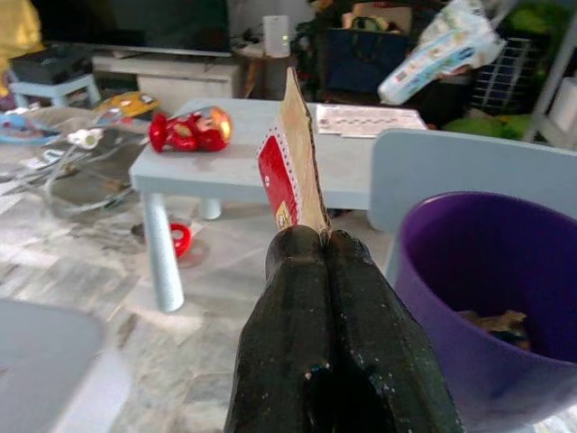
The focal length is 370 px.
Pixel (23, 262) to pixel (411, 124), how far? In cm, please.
About 127.0 cm.

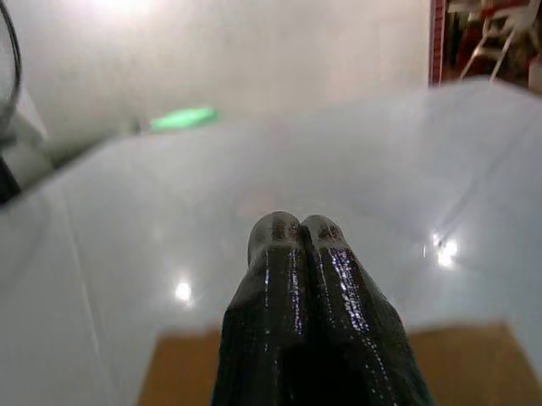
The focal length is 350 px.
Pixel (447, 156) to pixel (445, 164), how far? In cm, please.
About 2.3 cm.

